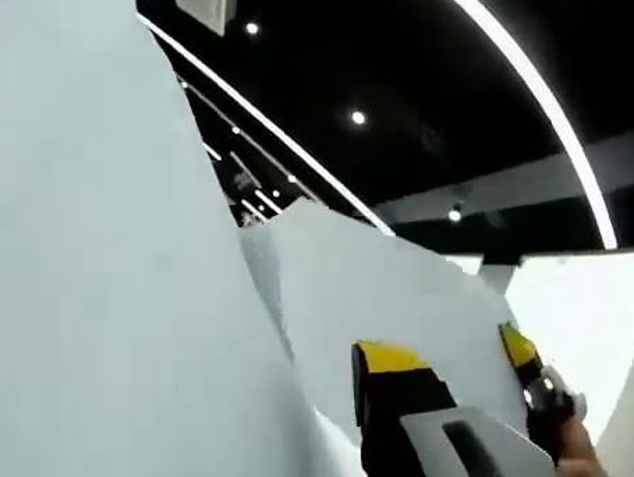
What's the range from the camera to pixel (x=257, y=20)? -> approx. 2.63 meters
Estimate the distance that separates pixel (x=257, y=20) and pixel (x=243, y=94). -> approx. 1.70 meters
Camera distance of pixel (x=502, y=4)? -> approx. 1.12 meters
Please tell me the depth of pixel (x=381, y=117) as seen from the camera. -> approx. 2.95 meters
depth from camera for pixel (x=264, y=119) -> approx. 4.30 meters
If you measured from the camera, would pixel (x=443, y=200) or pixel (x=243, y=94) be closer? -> pixel (x=443, y=200)
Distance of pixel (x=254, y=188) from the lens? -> approx. 3.27 meters
